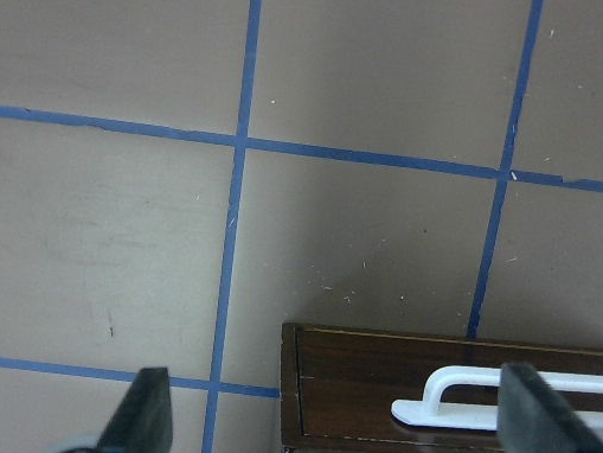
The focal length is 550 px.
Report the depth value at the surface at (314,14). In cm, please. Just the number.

47.9

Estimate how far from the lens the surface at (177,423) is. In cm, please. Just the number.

53.7

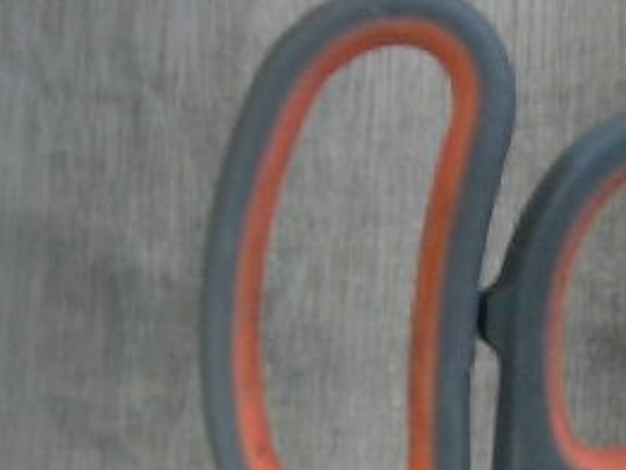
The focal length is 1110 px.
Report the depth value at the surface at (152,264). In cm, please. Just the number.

21.9

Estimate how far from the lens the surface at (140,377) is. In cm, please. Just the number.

21.8

